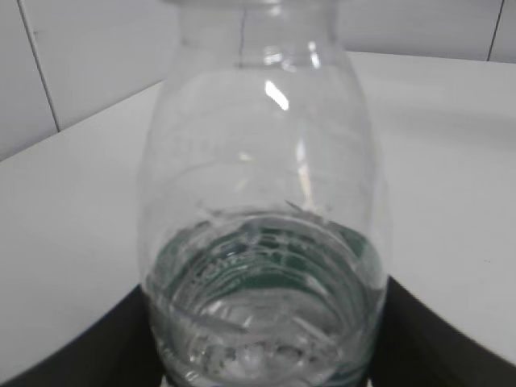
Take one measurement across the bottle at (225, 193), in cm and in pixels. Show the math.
Real span: about 18.0 cm
Endpoints: (139, 193), (384, 193)
Span in pixels = 384 - 139 = 245 px
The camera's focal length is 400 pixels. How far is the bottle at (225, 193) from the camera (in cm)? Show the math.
Distance = focal length * real span / span in pixels = 400 * 18.0 / 245 = 29.4 cm
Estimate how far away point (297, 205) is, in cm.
27.3
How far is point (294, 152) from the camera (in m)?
0.335
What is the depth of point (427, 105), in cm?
42.3
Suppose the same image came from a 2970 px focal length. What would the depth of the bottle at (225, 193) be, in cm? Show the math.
Distance = focal length * real span / span in pixels = 2970 * 18.0 / 245 = 218.2 cm
